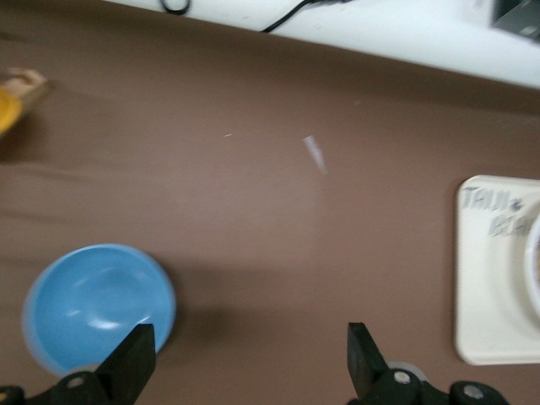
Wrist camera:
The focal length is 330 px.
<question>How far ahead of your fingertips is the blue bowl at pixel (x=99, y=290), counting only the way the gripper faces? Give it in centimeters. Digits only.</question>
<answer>18.9</answer>
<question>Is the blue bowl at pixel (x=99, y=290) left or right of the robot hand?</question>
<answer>left</answer>
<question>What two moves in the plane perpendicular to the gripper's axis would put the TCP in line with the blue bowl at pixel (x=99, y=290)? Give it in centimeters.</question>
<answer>18.0 to the left, 4.7 down</answer>
